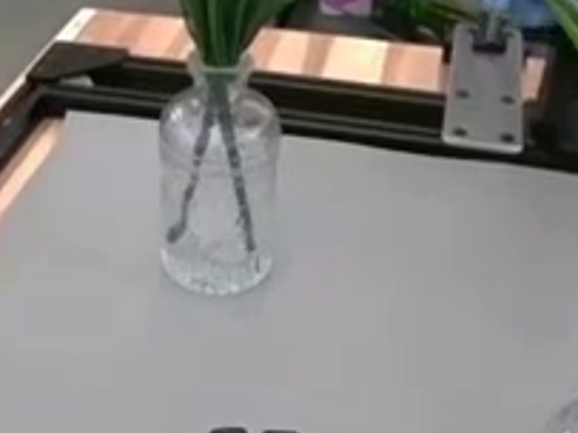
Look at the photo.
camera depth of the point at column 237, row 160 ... 48.9 cm
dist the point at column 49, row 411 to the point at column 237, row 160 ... 16.1 cm
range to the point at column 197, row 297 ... 51.1 cm
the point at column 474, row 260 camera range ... 55.0 cm
